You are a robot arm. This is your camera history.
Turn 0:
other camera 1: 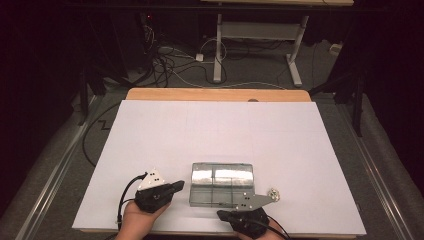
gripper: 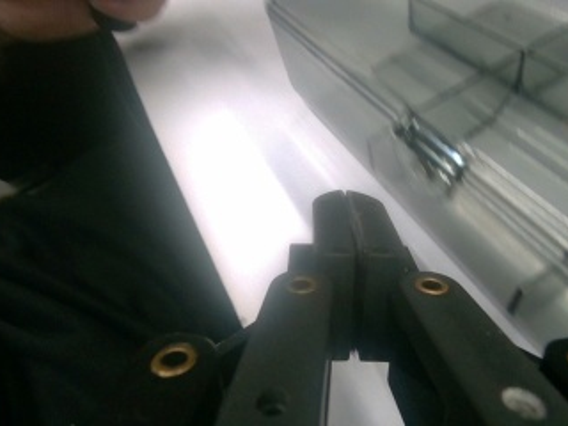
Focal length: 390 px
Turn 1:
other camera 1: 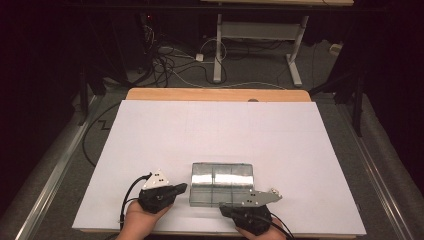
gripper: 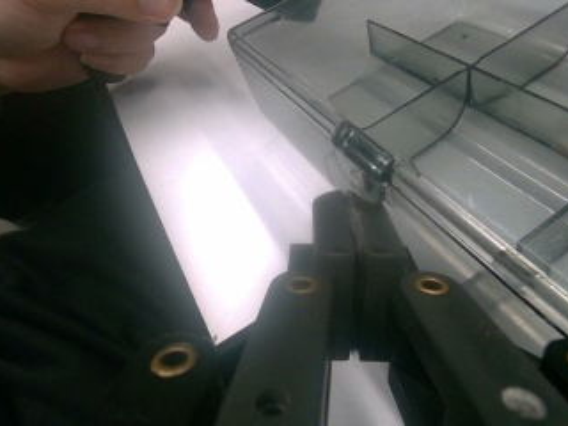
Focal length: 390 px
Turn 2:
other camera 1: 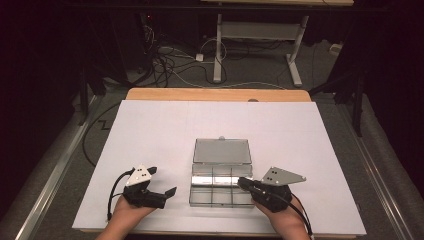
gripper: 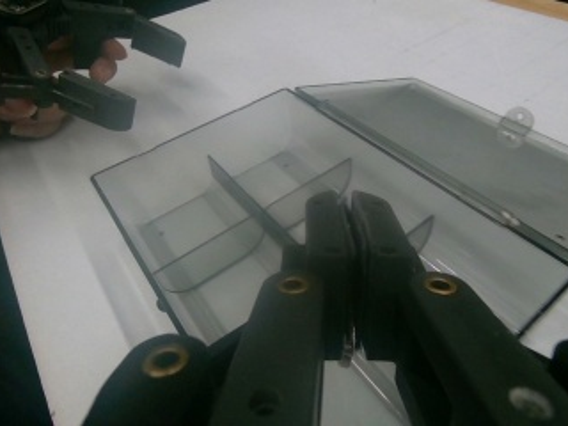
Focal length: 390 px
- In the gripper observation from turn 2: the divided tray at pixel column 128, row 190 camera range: 0.220 m
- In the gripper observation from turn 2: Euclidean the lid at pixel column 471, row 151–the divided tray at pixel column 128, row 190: 0.211 m
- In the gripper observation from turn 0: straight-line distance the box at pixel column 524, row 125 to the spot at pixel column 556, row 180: 0.026 m
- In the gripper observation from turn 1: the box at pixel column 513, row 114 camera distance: 0.141 m
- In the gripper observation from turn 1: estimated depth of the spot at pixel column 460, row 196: 0.126 m
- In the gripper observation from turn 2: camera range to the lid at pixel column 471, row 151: 0.244 m
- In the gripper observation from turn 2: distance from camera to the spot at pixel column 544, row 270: 0.179 m
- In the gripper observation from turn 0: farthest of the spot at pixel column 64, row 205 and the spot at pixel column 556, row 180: the spot at pixel column 64, row 205
